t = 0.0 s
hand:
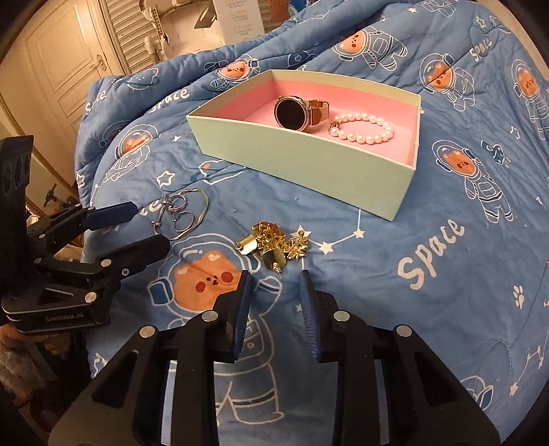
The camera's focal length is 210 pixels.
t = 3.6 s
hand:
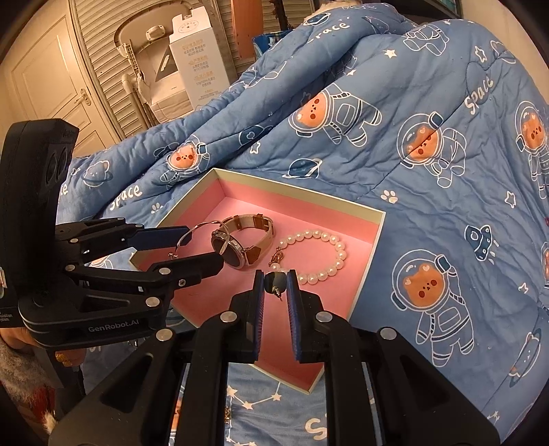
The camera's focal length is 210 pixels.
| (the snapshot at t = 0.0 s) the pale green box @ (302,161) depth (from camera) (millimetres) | 141 |
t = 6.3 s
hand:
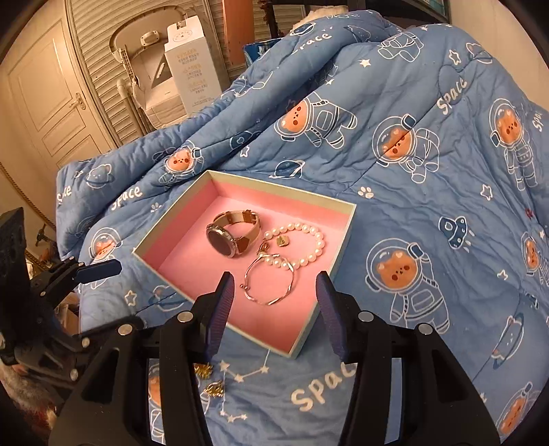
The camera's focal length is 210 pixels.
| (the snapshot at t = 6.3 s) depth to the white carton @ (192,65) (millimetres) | 404 |
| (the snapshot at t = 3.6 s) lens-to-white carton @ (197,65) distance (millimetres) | 390 |
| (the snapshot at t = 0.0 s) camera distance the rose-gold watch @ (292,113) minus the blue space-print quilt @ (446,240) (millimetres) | 80 |
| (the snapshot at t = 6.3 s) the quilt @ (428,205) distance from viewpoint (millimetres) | 226 |
